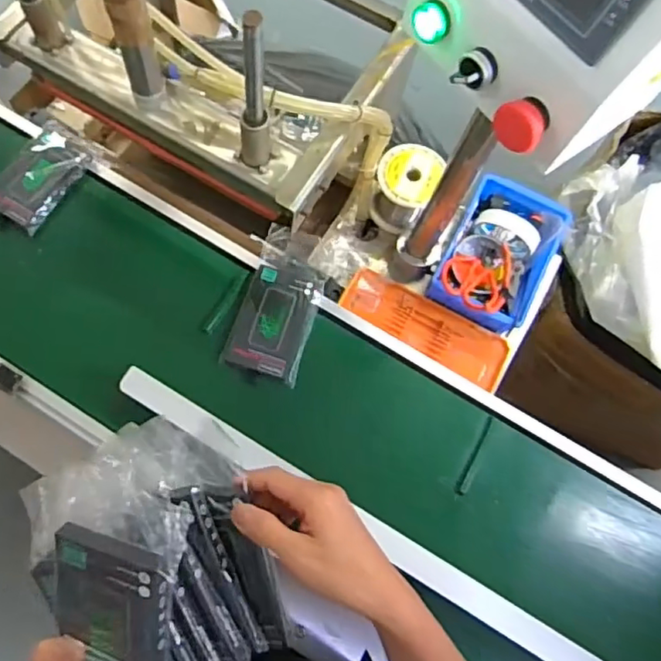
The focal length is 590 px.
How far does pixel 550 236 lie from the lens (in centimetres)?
85.7

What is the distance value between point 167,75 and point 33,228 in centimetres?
29.5

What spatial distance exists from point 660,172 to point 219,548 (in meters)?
1.188

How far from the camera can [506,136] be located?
1.464 feet

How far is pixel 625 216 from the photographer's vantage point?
40.52 inches

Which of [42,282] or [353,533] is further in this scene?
[42,282]

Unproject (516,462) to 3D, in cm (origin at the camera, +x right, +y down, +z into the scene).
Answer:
(21.9, 15.6, 73.0)

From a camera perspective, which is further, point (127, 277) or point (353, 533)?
point (127, 277)

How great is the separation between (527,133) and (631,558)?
523 millimetres

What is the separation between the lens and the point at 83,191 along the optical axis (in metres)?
0.759

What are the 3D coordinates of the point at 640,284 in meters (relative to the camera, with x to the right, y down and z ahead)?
(0.511, -0.077, 1.026)

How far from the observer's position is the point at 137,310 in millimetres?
743

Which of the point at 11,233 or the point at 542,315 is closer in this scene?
the point at 11,233

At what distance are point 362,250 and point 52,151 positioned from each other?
451mm

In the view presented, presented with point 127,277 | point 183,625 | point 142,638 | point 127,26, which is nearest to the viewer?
point 142,638

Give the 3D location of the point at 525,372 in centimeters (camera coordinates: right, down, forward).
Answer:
(38.3, 8.1, 121.4)

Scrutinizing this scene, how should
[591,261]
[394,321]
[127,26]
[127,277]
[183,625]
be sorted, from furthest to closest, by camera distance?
[591,261]
[394,321]
[127,277]
[127,26]
[183,625]

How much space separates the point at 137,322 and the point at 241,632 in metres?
0.420

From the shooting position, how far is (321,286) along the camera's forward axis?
750mm

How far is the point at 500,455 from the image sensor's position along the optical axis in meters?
0.728

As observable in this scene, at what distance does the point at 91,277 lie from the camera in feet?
2.437

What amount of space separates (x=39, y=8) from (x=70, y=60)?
5.7cm

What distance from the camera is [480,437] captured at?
2.382ft
